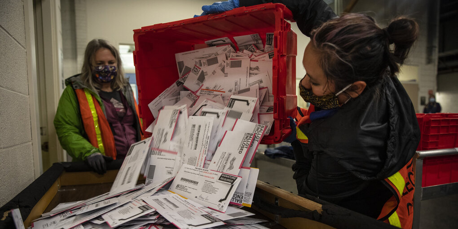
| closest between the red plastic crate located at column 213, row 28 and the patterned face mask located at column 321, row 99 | The patterned face mask |
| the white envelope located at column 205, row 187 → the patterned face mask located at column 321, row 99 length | 41 cm |
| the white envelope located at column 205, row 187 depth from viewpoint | 93 cm |
